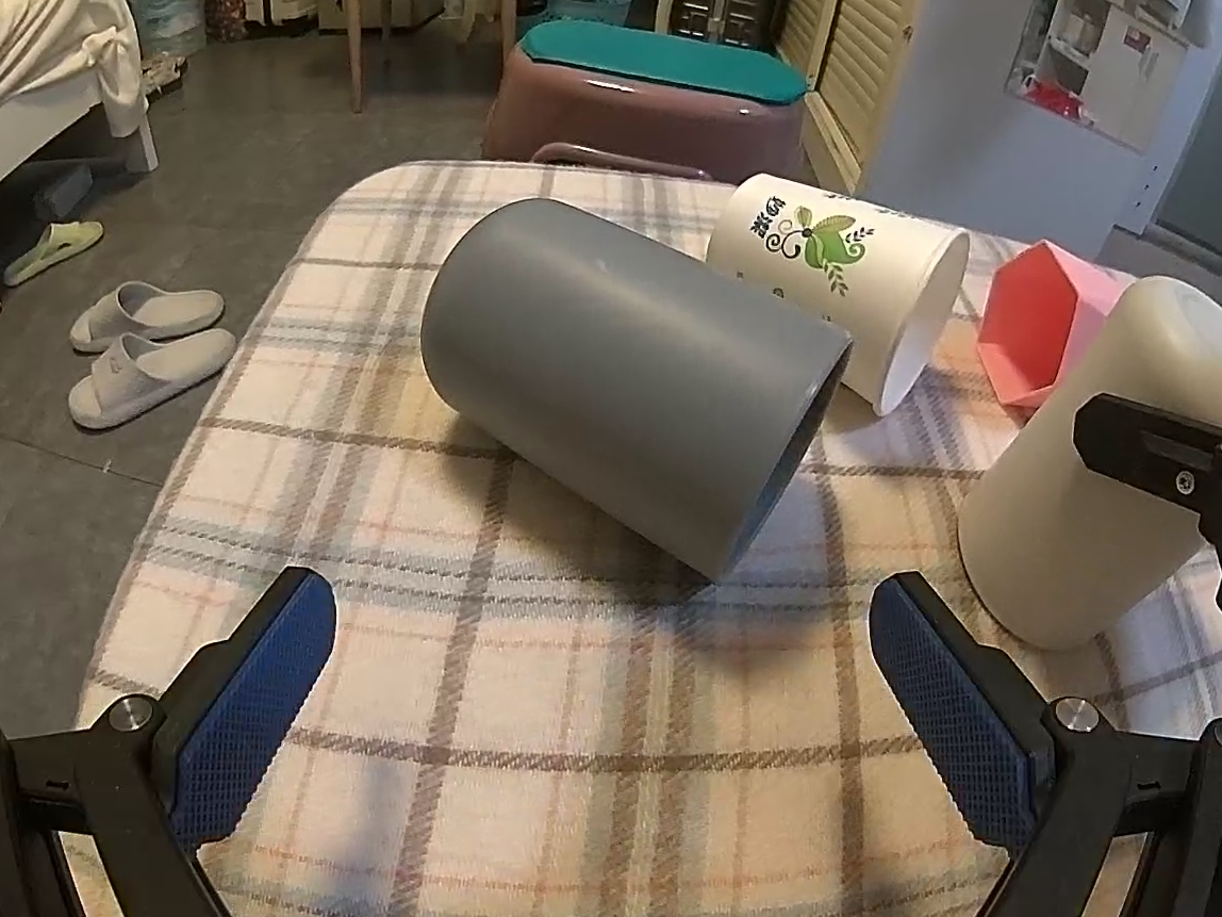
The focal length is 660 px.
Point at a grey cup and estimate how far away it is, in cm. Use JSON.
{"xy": [626, 386], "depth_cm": 14.1}
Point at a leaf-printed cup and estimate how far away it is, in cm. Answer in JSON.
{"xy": [839, 290], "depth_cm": 19.5}
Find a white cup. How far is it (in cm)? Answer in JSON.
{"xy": [1061, 530], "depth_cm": 14.0}
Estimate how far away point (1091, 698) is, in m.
0.145
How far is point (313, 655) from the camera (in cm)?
9.5
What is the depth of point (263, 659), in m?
0.079
